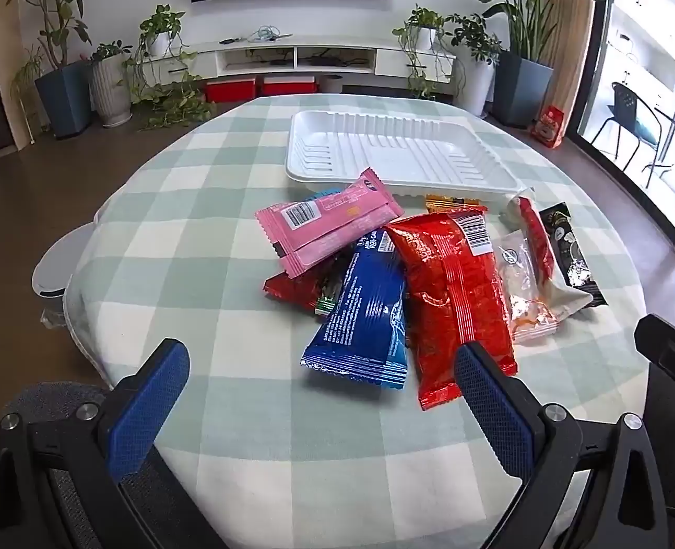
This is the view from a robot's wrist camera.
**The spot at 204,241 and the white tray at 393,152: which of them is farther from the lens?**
The white tray

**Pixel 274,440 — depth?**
About 6.7 inches

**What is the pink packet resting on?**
The pink packet is resting on top of other snack packets.

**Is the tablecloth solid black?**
No, it's checked in pale green and white.

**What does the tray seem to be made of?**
The tray seems to be made of plastic.

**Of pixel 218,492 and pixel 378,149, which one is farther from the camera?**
Pixel 378,149

